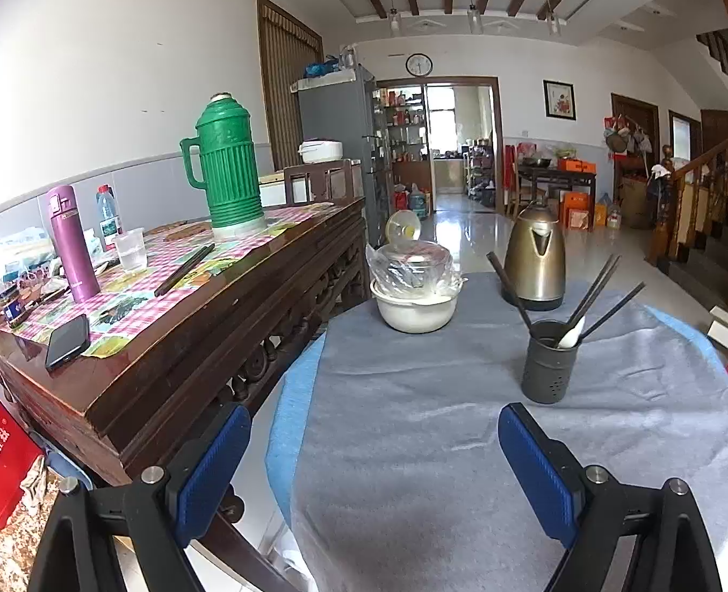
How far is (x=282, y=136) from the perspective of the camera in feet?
7.993

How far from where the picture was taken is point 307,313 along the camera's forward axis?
2.128ft

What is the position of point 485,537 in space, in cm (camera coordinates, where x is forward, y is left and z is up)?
(24.5, -12.0, -23.7)

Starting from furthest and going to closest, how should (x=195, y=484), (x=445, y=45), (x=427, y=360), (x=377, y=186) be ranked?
1. (x=445, y=45)
2. (x=377, y=186)
3. (x=427, y=360)
4. (x=195, y=484)

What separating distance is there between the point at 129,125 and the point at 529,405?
166.8 cm

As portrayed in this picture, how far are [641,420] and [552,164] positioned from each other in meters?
4.084

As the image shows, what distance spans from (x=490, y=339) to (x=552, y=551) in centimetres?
39.5

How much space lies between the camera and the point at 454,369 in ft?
1.650

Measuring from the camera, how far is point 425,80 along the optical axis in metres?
3.679

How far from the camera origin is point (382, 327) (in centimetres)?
64.3

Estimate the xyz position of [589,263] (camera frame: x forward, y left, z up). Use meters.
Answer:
(2.383, -1.957, 0.314)

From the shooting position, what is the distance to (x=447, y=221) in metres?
3.886

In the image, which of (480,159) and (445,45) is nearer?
(445,45)

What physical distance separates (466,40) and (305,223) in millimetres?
4415

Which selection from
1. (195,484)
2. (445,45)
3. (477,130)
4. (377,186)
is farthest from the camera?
(477,130)

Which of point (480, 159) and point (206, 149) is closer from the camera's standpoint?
point (206, 149)

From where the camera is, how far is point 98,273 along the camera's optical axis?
1.960 feet

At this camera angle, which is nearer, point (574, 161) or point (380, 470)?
point (380, 470)

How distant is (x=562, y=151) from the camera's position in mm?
3522

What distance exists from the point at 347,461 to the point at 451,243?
9.628 feet

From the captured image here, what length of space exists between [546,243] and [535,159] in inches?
145.64

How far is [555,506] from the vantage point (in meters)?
0.064

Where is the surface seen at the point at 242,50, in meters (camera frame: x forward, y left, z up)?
(1.731, 0.860, 1.742)
